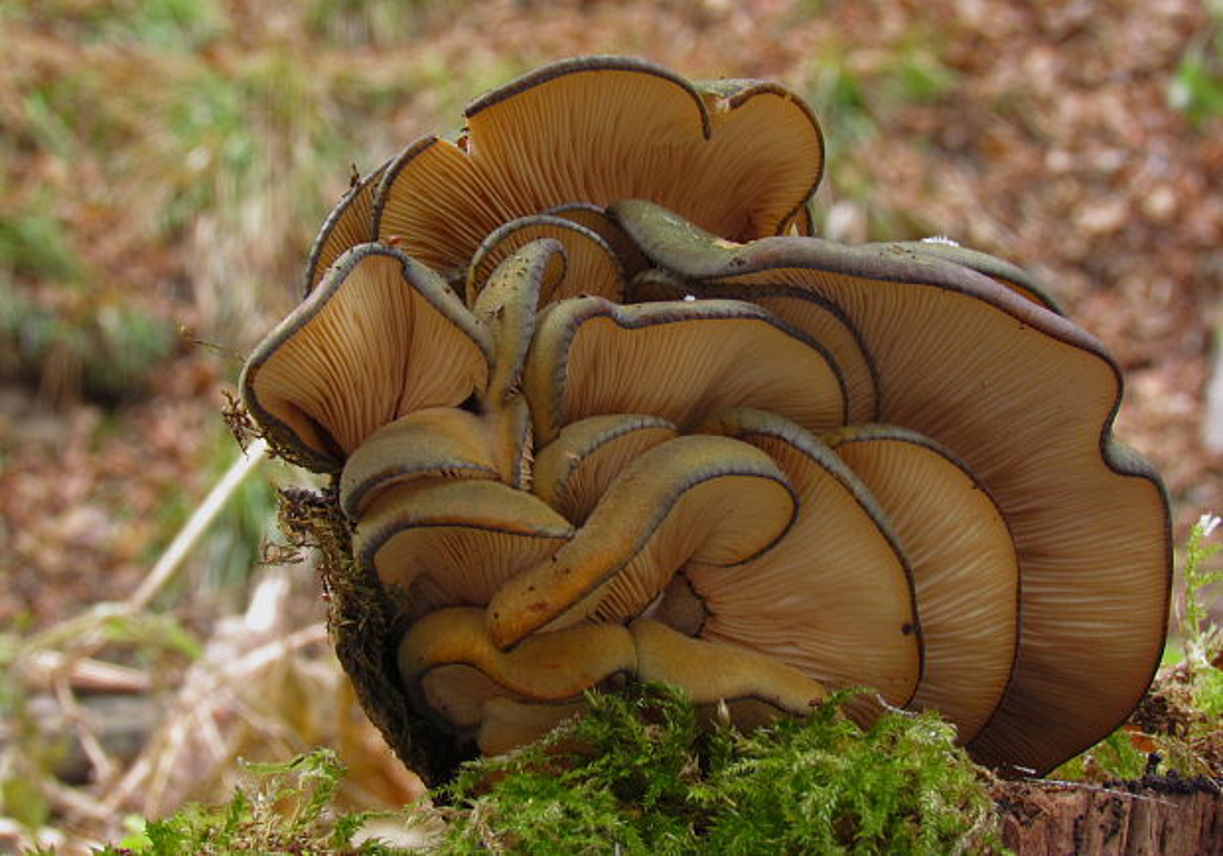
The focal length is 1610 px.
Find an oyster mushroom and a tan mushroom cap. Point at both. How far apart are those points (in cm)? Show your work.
Oyster mushroom: pixel (699, 436), depth ≈ 28.8 cm
Tan mushroom cap: pixel (1012, 448), depth ≈ 30.6 cm
Difference across the image ≈ 6.1 cm
Depth difference = 30.6 - 28.8 = 1.8 cm
Distance = √(difference across the image² + depth difference²) = √(6.1² + 1.8²) = 6.4 cm
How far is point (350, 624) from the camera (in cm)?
29.9
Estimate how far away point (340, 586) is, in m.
0.30
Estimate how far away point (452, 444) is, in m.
0.29
